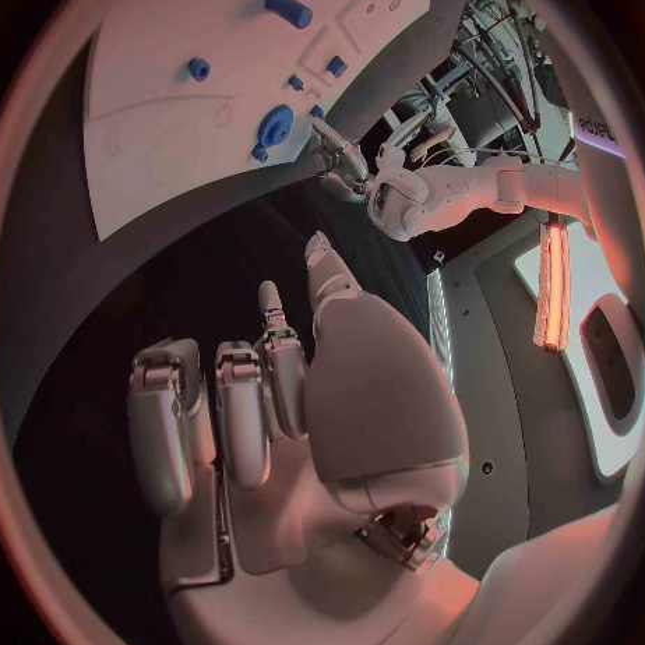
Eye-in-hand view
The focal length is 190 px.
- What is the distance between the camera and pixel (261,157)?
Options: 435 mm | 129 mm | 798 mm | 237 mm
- 237 mm
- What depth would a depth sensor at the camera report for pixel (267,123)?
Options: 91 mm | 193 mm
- 193 mm
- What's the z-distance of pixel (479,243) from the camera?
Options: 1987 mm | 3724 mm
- 1987 mm
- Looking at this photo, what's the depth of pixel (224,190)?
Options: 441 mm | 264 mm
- 264 mm
